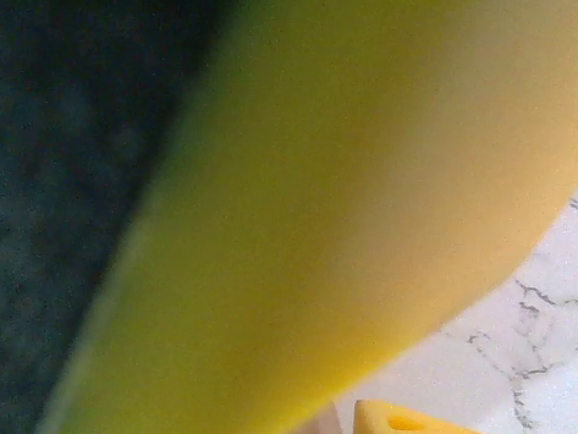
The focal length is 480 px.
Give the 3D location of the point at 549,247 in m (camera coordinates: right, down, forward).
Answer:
(0.102, 0.012, 0.187)

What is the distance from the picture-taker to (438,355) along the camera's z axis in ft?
0.57

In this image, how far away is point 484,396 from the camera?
165 millimetres

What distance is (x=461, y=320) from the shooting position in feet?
0.59

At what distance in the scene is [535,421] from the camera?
15.8cm

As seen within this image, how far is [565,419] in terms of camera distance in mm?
157

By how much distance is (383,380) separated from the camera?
174 millimetres

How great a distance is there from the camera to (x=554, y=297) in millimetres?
177

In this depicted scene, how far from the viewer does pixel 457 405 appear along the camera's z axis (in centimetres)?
16.5

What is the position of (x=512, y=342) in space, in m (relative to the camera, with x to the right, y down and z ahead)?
(0.081, 0.046, 0.172)

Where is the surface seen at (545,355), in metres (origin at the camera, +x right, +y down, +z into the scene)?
(0.091, 0.049, 0.168)

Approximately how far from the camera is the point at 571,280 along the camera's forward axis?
0.18 meters
